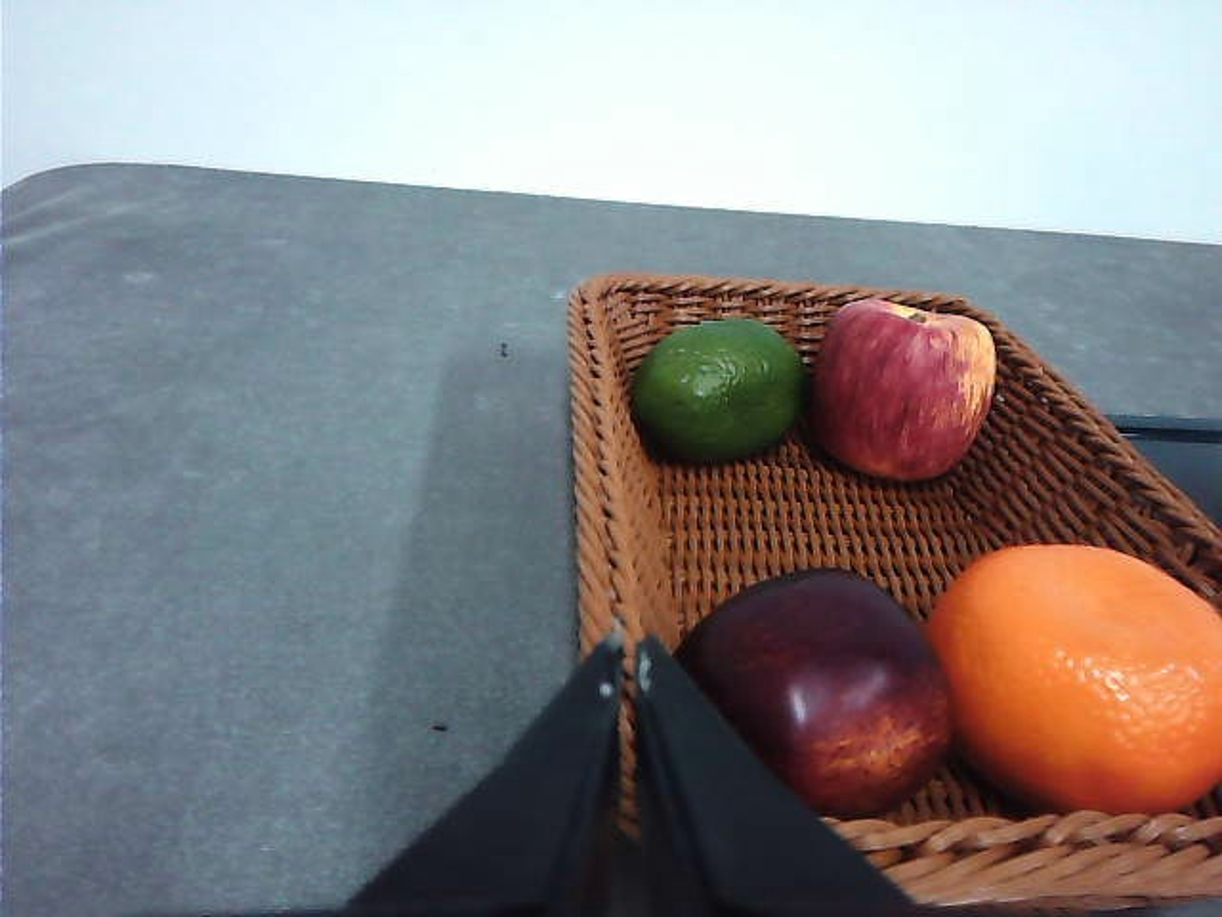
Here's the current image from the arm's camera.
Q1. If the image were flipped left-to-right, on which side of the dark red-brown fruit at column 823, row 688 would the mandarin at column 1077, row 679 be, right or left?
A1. Left

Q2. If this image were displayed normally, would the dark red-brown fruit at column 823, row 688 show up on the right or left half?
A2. Right

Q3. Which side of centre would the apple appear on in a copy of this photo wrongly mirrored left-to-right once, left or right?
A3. Left

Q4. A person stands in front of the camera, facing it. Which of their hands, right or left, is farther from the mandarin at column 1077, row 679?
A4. Right

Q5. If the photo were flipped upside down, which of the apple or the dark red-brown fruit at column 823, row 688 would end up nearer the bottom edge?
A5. The apple

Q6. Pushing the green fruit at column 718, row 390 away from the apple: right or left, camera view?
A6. Left

